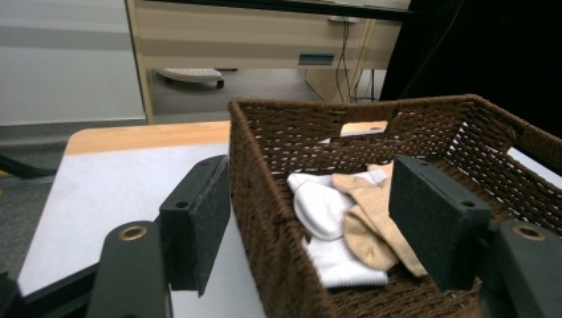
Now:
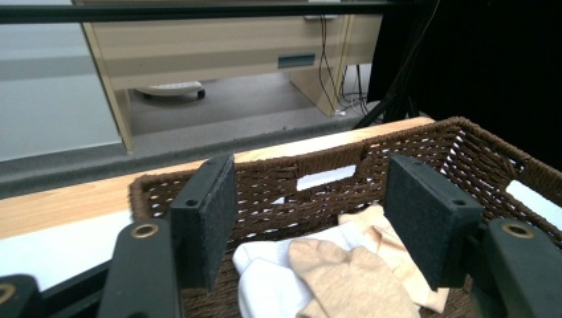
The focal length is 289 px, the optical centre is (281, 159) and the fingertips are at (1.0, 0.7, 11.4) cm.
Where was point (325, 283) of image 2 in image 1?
[365, 195]
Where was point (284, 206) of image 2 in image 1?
[329, 145]
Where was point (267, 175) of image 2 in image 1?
[322, 115]
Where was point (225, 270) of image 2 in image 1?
[280, 190]
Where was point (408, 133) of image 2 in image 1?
[432, 100]
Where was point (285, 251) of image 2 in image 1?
[328, 180]
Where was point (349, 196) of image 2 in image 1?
[379, 148]
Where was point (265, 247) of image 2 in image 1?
[311, 177]
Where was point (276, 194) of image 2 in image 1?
[325, 134]
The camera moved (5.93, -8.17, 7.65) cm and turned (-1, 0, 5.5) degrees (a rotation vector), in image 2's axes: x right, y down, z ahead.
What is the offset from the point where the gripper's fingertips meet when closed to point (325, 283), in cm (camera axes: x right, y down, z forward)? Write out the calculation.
In image 1: (365, 195)
Lens distortion: small
With the camera's turn undone = (365, 195) rotated by (1, 0, -5.5) degrees = (368, 182)
Parallax in y = 182 - 283 = -101 px
Pixels from centre = 182 - 159 = 23 px
Depth = (focal length * move down - pixels from centre * move ahead) / parallax = (289 * (-8.17) - 23 * 7.65) / (-101) = (-2361.13 - 175.95) / (-101) = -2537.08 / (-101) = 25.1 cm
Right of the camera = (x - centre x) * depth / focal length = (325 - 281) * 25.1 / 289 = 3.8 cm
Down from the camera = (y - centre y) * depth / focal length = (283 - 159) * 25.1 / 289 = 10.8 cm
Offset = (right, down, depth) - fingertips = (3.8, 10.8, 25.1) - (1.0, 0.7, 11.4) = (2.8, 10.1, 13.7) cm
Is that point where the fingertips would close? no
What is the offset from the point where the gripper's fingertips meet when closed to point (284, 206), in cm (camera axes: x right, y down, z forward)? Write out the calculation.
In image 1: (329, 145)
Lens distortion: small
With the camera's turn undone = (329, 145) rotated by (1, 0, -5.5) degrees = (327, 135)
Parallax in y = 135 - 206 = -71 px
Pixels from centre = 135 - 159 = -24 px
Depth = (focal length * move down - pixels from centre * move ahead) / parallax = (289 * (-8.17) - (-24) * 7.65) / (-71) = (-2361.13 - (-183.6)) / (-71) = -2177.53 / (-71) = 30.7 cm
Right of the camera = (x - centre x) * depth / focal length = (284 - 281) * 30.7 / 289 = 0.3 cm
Down from the camera = (y - centre y) * depth / focal length = (206 - 159) * 30.7 / 289 = 5.0 cm
Offset = (right, down, depth) - fingertips = (0.3, 5.0, 30.7) - (1.0, 0.7, 11.4) = (-0.7, 4.3, 19.3) cm
Is that point where the fingertips would close? no
